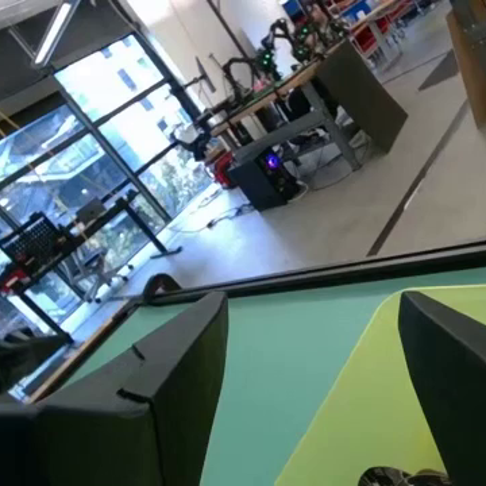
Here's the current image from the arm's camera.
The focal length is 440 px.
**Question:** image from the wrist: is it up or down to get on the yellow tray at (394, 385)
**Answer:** down

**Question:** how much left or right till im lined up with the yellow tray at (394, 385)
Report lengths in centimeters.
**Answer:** right 5.9

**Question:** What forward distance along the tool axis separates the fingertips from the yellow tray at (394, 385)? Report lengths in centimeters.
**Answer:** 12.7

